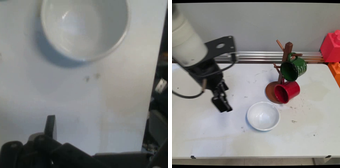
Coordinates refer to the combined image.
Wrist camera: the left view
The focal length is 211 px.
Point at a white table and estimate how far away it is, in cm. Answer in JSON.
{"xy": [3, 88], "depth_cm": 41.4}
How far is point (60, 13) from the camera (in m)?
0.390
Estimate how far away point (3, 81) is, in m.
0.415
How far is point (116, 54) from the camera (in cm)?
40.9
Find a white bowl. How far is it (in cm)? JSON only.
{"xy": [84, 28], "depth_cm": 40.6}
